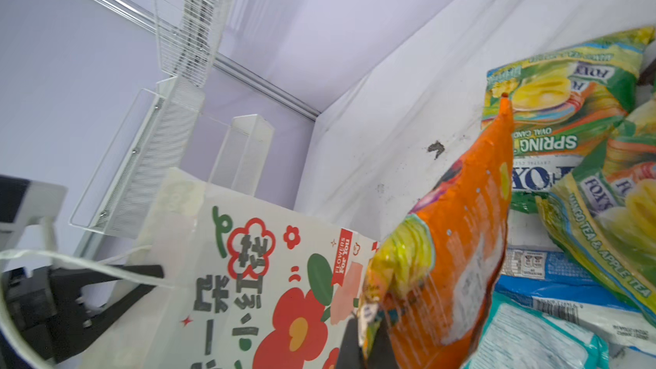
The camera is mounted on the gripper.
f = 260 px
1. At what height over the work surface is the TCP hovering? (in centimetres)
19.7 cm
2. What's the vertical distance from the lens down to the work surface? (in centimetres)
26.1 cm
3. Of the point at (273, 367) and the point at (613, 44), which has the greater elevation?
the point at (273, 367)
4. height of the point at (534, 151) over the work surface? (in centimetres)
2.8 cm
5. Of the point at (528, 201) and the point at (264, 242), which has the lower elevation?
the point at (528, 201)
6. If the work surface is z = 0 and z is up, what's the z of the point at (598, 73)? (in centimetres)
3.0 cm
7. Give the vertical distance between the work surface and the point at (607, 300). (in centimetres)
1.7 cm
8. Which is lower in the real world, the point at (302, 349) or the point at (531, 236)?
the point at (531, 236)
